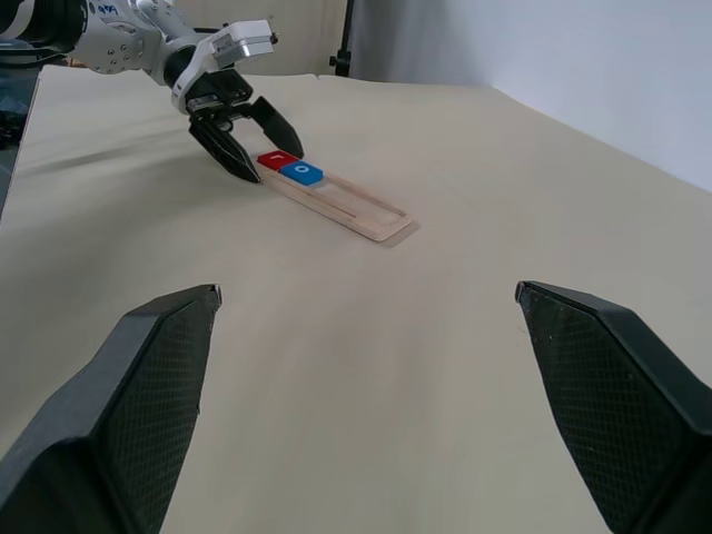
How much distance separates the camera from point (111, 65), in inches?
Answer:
15.2in.
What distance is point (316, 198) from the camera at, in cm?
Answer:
39.8cm.
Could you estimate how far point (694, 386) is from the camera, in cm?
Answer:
6.0cm.
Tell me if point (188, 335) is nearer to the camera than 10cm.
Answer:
Yep.
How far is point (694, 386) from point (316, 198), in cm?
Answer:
35.5cm.
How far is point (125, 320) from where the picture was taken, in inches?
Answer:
2.9in.
